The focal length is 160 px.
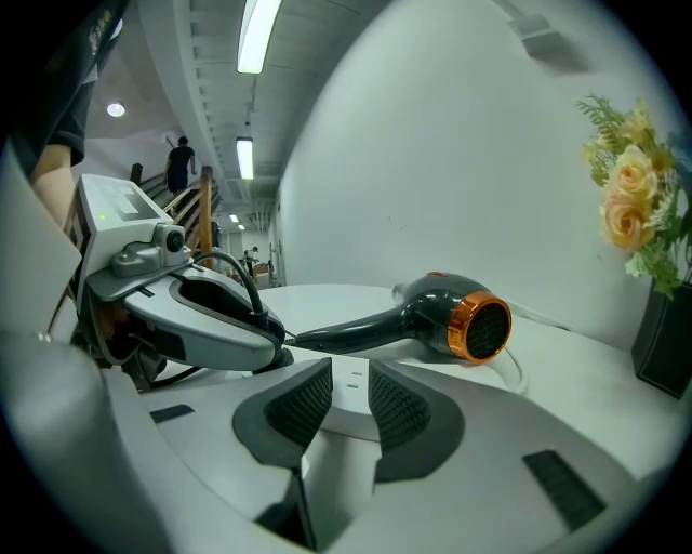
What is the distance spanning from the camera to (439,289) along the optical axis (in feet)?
0.49

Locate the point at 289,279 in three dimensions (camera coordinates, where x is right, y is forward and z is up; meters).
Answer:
(-1.023, 2.752, -0.021)

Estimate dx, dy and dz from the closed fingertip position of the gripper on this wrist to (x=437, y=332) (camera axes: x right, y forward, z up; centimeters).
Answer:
(8.7, 2.7, 0.4)

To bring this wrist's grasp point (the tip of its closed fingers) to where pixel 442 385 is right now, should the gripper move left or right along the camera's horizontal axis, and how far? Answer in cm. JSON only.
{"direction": "right", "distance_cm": 5.2}

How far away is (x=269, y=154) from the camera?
7.735 feet

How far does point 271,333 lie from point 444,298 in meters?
0.15

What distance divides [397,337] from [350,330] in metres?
0.05

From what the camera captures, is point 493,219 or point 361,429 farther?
point 493,219

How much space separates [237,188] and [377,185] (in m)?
4.04

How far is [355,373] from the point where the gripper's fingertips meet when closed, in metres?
0.03

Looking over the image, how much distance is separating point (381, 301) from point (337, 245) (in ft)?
1.97

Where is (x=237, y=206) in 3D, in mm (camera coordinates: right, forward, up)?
(-2947, 3666, 1930)

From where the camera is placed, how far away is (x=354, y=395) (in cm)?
10.3

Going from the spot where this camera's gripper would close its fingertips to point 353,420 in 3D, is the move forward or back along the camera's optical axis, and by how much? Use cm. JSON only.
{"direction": "back", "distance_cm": 2.2}

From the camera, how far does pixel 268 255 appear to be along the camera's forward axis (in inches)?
173.02

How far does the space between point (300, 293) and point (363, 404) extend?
1.479 feet

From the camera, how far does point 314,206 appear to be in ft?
4.03

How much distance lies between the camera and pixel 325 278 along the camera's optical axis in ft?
3.77

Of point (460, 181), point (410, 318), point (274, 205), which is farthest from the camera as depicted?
point (274, 205)

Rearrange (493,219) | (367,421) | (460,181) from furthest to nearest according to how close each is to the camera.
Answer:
1. (460,181)
2. (493,219)
3. (367,421)

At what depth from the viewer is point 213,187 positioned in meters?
2.68

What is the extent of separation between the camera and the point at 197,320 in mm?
75

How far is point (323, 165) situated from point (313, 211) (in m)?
0.39

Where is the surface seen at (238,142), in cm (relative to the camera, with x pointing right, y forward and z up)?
(-152.1, 162.1, 189.2)

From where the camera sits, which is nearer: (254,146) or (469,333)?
(469,333)

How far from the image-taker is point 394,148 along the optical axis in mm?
457
